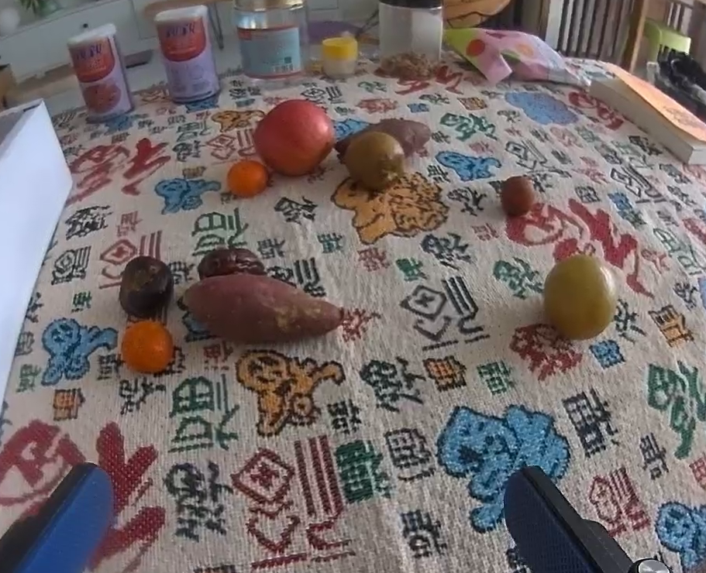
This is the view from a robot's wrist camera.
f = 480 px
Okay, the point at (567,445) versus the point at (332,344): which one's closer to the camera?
point at (567,445)
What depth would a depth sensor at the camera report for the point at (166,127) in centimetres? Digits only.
50.4
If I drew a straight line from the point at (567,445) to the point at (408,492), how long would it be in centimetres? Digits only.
9.6
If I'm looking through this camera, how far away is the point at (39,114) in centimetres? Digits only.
34.8
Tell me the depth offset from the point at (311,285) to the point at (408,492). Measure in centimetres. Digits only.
-10.0
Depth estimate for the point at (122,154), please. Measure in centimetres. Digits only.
46.3
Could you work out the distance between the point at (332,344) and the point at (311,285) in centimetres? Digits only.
5.2
